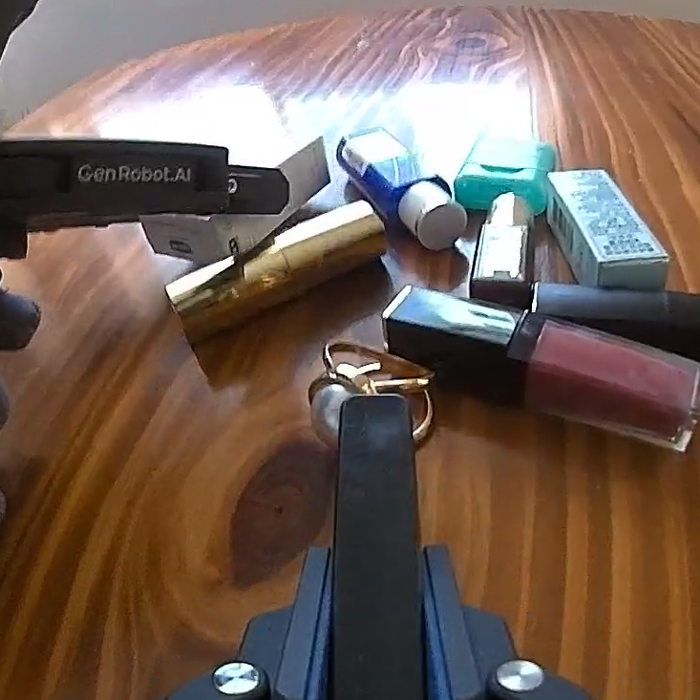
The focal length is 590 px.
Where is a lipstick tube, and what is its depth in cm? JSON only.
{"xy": [503, 355], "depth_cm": 15.2}
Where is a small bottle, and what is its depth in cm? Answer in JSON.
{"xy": [413, 201], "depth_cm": 21.1}
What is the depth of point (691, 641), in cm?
11.2
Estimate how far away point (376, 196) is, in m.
0.226
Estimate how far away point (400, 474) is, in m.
0.116
